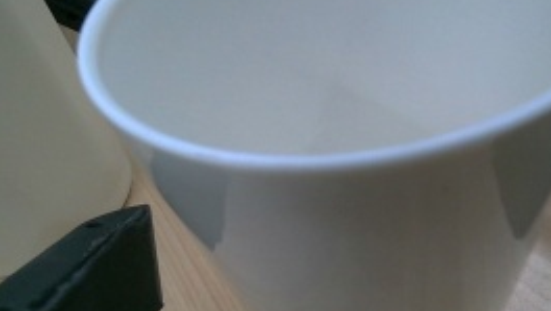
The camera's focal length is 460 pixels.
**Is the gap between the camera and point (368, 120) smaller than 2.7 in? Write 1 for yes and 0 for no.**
0

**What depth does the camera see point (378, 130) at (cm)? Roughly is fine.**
around 11 cm

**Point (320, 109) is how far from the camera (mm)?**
around 110 mm

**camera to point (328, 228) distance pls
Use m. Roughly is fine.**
around 0.05 m

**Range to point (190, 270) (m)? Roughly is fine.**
around 0.16 m

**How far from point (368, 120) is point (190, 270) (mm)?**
around 85 mm

